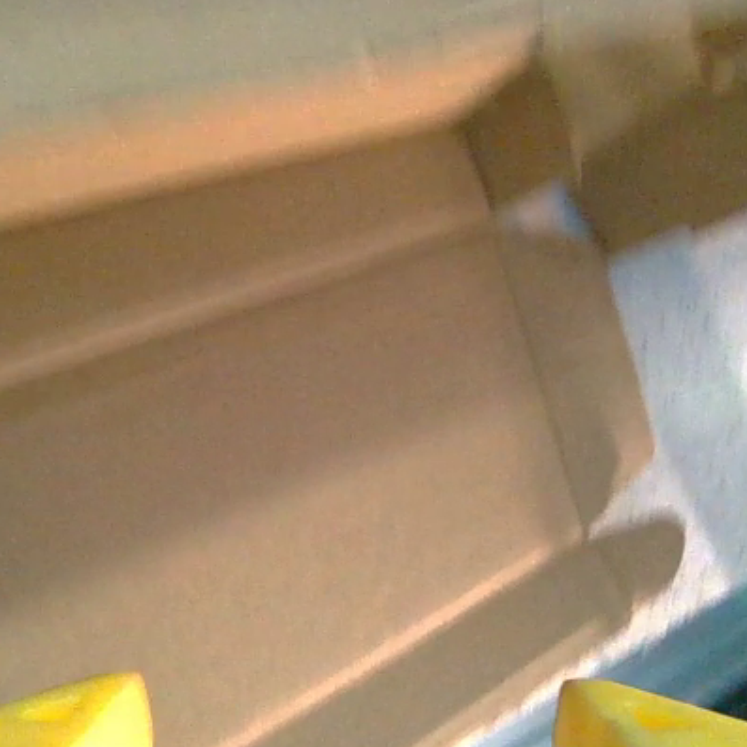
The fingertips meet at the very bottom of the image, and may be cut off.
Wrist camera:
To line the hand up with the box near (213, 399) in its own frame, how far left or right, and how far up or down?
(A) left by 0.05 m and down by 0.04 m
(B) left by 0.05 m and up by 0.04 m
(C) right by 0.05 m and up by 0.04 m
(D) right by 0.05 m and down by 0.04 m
(A) left by 0.05 m and down by 0.04 m
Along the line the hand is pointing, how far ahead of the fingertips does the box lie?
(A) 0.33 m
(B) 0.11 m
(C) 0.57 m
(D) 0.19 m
(D) 0.19 m
